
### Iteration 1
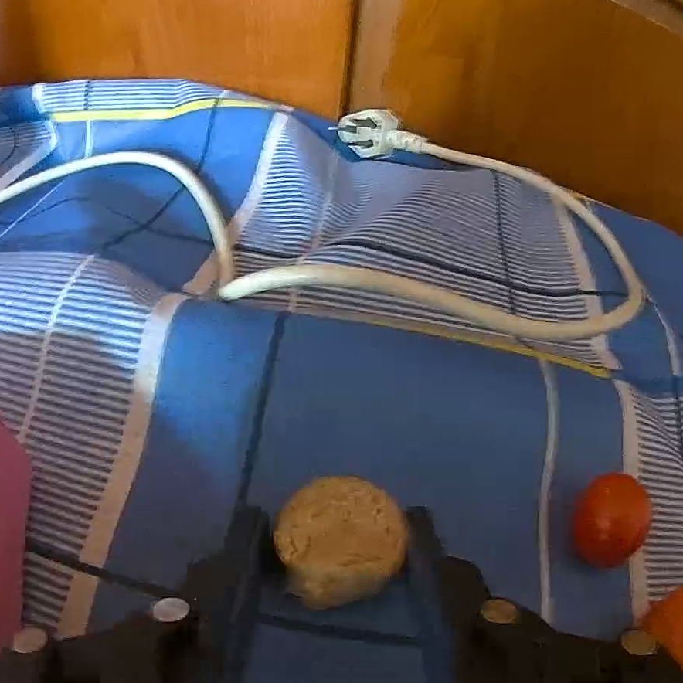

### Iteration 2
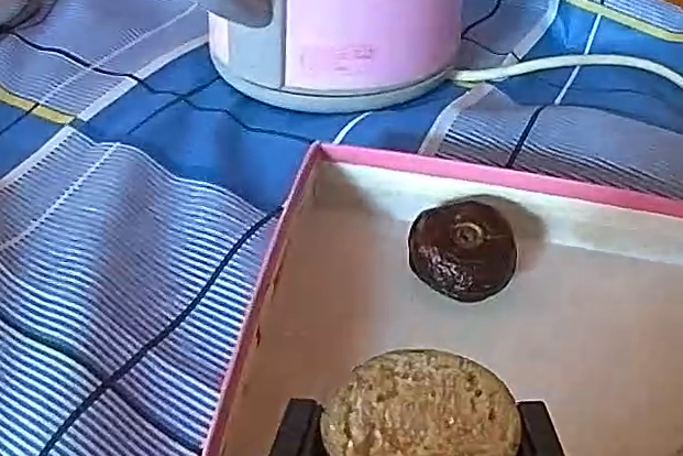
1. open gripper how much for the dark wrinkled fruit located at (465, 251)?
41 millimeters
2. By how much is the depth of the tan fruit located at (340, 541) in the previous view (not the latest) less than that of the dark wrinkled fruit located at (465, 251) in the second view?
138 millimeters
